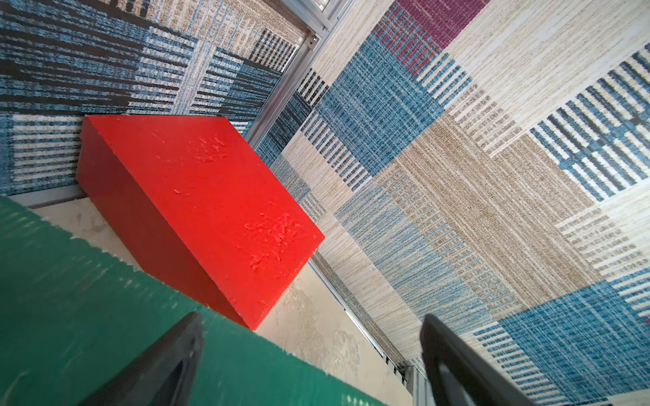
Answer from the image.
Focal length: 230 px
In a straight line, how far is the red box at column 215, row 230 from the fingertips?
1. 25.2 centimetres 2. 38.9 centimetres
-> 1
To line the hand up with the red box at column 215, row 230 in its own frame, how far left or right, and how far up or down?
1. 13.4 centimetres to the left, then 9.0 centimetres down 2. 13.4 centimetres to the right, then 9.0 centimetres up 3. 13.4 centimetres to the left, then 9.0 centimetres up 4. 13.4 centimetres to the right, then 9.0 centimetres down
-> 1
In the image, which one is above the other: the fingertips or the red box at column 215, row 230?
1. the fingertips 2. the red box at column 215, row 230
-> 2
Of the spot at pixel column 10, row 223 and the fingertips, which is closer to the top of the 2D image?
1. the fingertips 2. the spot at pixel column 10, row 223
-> 2
